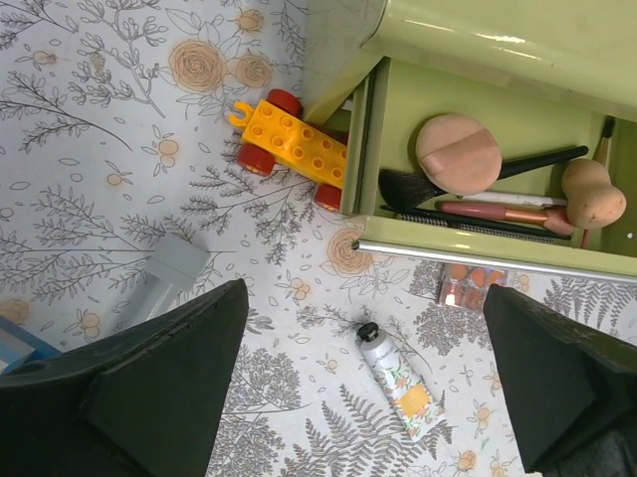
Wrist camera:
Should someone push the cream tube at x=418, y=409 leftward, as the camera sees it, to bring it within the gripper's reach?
yes
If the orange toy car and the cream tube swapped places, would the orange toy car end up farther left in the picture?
no
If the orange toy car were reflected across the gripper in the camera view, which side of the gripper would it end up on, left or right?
right
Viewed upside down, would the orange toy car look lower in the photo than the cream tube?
yes
